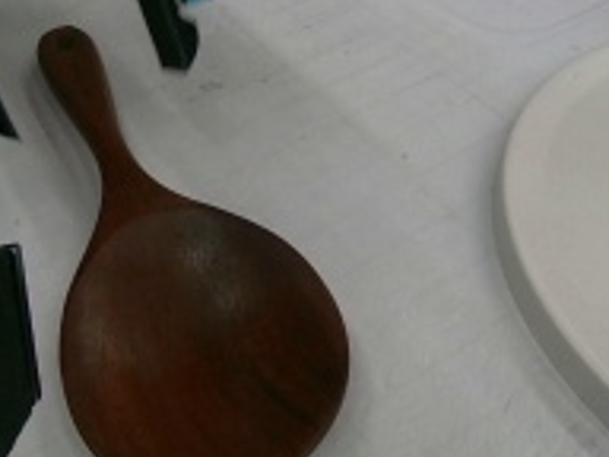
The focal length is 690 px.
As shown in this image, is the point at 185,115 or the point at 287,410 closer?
the point at 287,410

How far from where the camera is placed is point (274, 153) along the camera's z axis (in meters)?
0.248

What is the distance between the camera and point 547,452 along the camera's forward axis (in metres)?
0.172

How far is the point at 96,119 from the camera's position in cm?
24.4

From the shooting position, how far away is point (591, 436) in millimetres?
175

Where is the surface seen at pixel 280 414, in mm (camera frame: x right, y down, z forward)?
(-6, 45, 166)

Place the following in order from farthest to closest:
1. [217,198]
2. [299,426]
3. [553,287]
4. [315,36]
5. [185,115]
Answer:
[315,36]
[185,115]
[217,198]
[553,287]
[299,426]

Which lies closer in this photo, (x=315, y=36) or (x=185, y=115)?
(x=185, y=115)

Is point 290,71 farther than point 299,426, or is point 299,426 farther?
point 290,71

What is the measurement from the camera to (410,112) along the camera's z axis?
0.856ft

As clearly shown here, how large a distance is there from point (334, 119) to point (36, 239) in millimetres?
115

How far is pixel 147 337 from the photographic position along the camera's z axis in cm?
18.1

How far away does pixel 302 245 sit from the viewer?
0.720ft

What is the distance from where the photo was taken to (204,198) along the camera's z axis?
0.234 meters

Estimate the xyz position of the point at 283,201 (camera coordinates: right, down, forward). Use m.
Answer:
(-0.007, -0.009, 0.233)

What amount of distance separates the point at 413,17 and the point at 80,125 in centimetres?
15.1

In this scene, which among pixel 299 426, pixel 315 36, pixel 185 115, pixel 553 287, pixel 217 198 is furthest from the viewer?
pixel 315 36

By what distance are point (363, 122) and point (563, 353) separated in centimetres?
11.4

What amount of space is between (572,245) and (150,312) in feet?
0.399

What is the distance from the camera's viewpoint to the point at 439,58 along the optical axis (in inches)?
11.16

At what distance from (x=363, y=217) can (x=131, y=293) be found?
0.079m

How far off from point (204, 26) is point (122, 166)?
0.106 metres

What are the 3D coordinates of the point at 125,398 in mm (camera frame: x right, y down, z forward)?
(-45, 42, 169)
